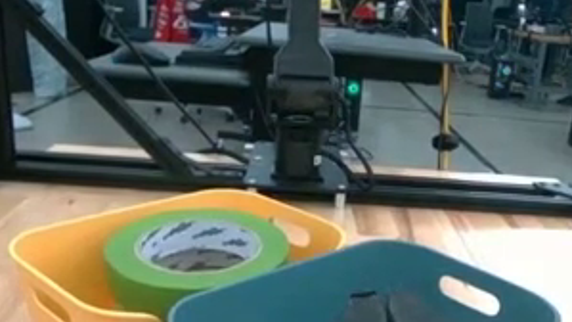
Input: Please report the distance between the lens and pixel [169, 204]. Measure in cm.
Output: 48.8 centimetres
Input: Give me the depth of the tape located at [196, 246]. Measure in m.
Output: 0.452 metres
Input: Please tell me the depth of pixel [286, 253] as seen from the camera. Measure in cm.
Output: 40.7 centimetres
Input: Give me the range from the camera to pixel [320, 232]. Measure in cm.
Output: 46.7 centimetres
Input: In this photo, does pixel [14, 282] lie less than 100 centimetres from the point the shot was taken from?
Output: yes
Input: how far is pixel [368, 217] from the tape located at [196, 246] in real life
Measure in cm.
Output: 31.1 centimetres
